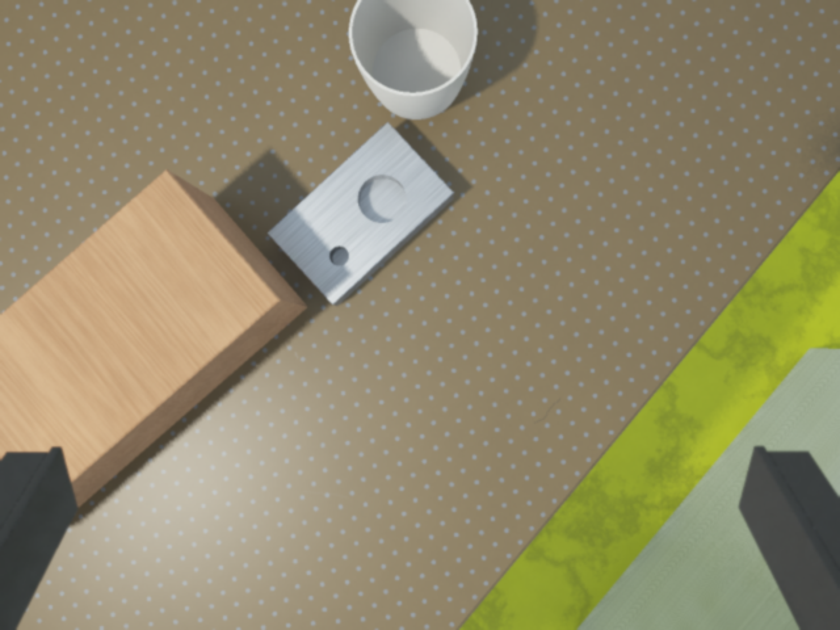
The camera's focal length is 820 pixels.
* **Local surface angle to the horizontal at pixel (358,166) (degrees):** 0
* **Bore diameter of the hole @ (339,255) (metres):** 0.01
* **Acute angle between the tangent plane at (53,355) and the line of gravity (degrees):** 90
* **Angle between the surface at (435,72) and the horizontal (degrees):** 0
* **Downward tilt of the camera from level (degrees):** 88
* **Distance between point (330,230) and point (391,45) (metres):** 0.11
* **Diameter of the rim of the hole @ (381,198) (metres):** 0.03
